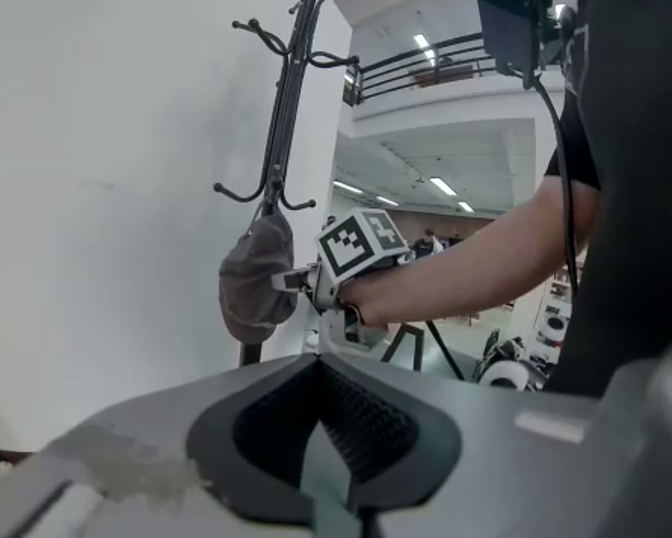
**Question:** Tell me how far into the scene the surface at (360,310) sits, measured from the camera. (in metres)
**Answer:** about 0.285 m

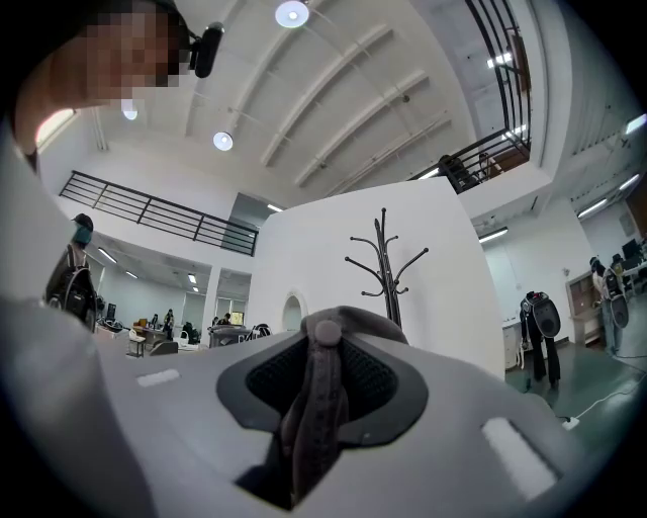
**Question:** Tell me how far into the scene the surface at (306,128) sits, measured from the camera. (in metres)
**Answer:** about 3.876 m

